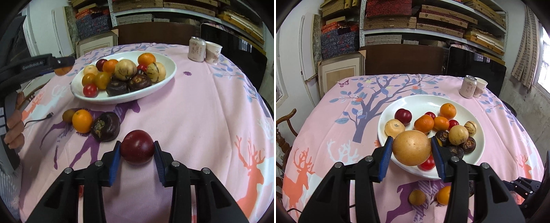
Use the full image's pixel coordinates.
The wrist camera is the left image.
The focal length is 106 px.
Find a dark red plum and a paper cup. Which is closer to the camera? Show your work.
Dark red plum: pixel (137, 148), depth ≈ 10.3 cm
Paper cup: pixel (213, 52), depth ≈ 25.3 cm
Compare the depths: 10.3 < 25.3
Answer: dark red plum
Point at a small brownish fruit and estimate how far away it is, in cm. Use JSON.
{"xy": [68, 116], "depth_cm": 16.5}
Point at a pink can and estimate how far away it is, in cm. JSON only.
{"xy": [196, 49], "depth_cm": 26.8}
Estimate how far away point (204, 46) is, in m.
0.251
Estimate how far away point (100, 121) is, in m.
0.147
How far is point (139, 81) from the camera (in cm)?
17.4
